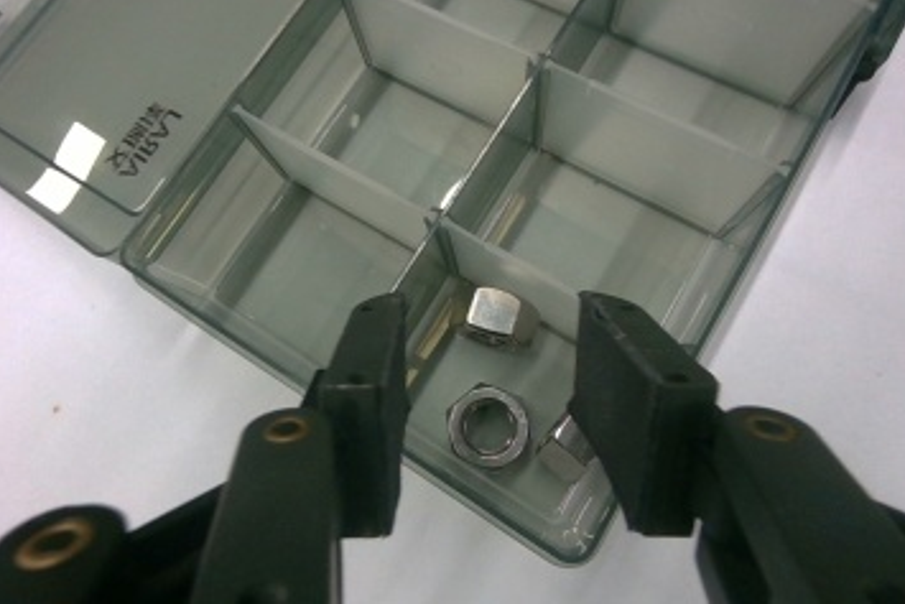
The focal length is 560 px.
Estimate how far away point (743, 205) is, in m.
0.142
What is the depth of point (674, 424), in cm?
7.3
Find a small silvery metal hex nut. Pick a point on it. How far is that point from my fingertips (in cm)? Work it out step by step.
Where the fingertips would meet: at (495, 335), depth ≈ 11.4 cm
Small silvery metal hex nut: at (567, 454), depth ≈ 13.7 cm
Forward = object depth - fingertip depth = 13.7 - 11.4 = 2.3 cm
Right of the fingertips ≈ 2.0 cm
Down from the fingertips ≈ 3.1 cm
Total distance = sqrt(forward^2 + right^2 + down^2) = sqrt(2.3^2 + 2.0^2 + 3.1^2) = 4.3 cm
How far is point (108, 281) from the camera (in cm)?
18.1
